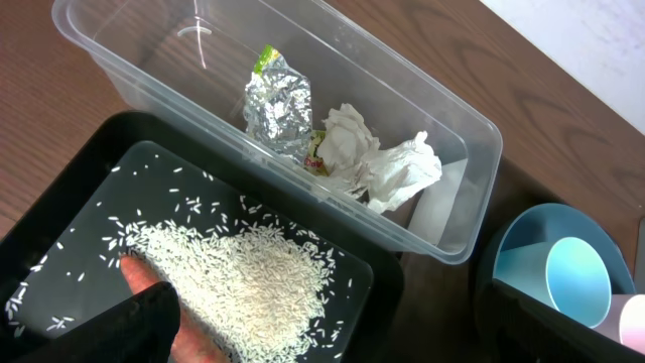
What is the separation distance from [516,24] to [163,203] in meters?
0.521

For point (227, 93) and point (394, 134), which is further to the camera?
point (394, 134)

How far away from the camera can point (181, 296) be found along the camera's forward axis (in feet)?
0.839

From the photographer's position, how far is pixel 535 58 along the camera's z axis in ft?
1.560

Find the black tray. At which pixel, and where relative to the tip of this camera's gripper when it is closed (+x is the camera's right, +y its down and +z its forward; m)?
[71, 213], offset (-0.189, -0.011, 0.148)

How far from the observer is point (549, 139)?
0.445 metres

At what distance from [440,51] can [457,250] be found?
28.4 cm

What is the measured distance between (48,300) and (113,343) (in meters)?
0.230

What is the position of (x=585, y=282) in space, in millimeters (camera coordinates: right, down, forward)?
(243, 94, 302)

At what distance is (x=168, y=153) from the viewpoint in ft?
0.913

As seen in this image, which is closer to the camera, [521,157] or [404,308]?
[404,308]

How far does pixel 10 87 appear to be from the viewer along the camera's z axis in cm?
25.6

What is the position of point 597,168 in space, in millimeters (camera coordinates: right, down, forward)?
(389, -19, 463)

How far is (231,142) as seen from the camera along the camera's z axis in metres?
0.216

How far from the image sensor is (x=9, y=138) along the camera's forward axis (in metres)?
0.248

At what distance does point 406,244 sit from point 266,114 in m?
0.160

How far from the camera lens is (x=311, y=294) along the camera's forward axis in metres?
0.290

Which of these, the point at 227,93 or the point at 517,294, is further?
the point at 227,93
